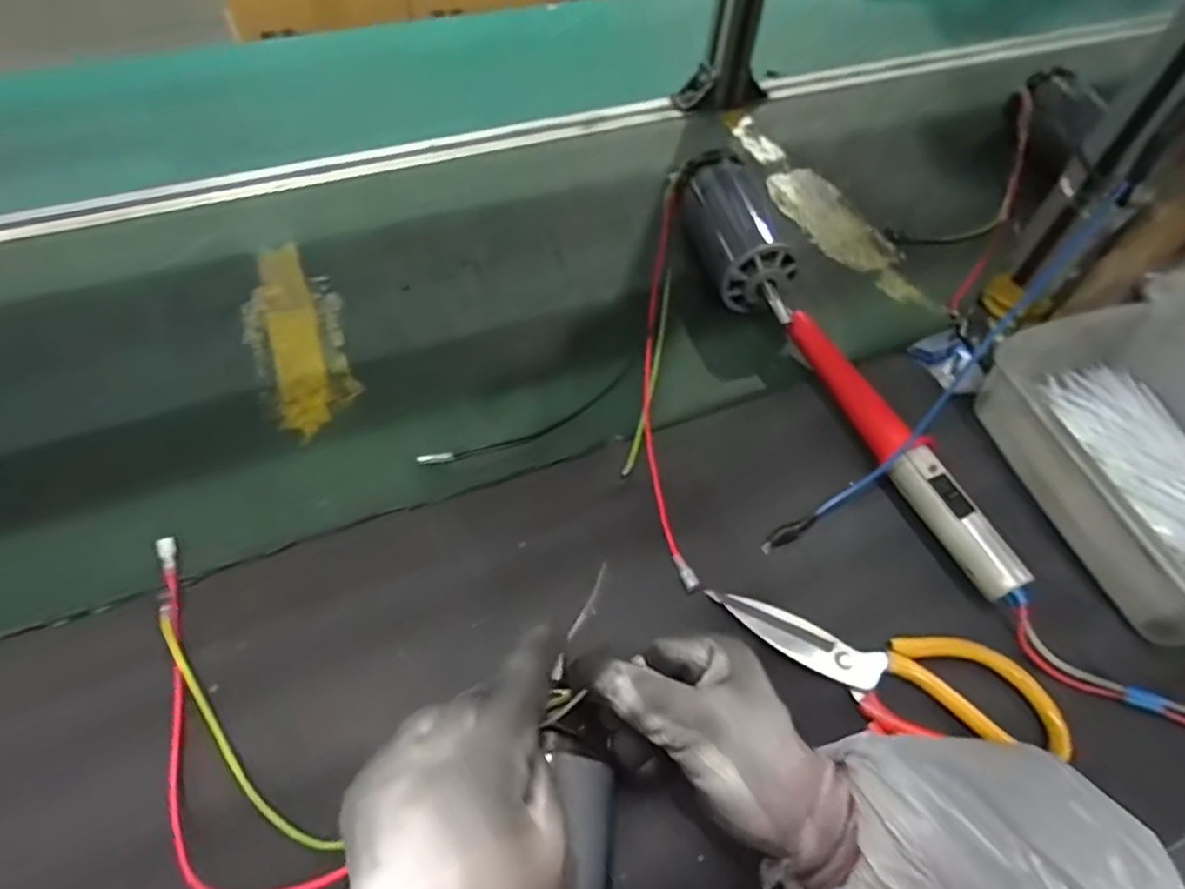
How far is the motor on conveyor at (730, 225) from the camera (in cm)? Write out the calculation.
Endpoints: (698, 166), (767, 303)
Real size ≈ 13.5 cm
Apparent size = √((767 - 698)² + (303 - 166)²) = 153 px
Focal length ≈ 650 px
Distance from the camera = focal length · real size / apparent size = 650 · 13.5 / 153 = 57.4 cm
